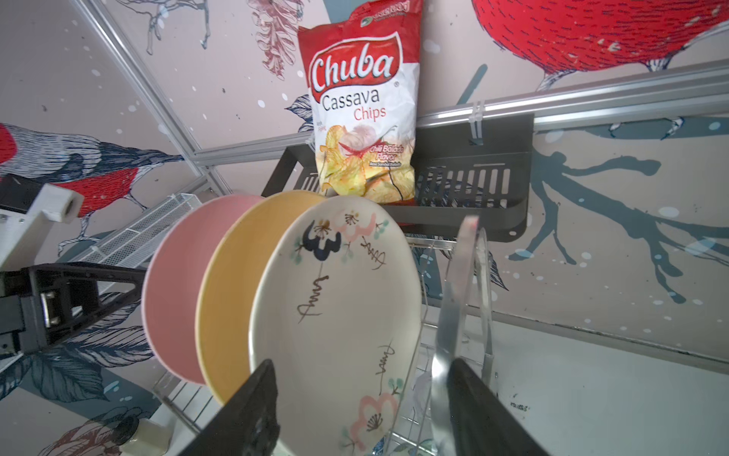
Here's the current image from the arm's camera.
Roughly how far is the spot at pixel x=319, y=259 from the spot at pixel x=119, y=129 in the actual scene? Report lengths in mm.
715 millimeters.
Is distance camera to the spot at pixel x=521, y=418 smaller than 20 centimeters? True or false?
False.
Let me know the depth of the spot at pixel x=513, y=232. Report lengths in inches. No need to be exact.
11 inches.
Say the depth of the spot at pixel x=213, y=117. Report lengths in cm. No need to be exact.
63 centimeters.
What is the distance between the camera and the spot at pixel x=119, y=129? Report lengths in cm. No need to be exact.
61 centimeters.
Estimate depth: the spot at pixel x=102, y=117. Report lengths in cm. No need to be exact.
58 centimeters.
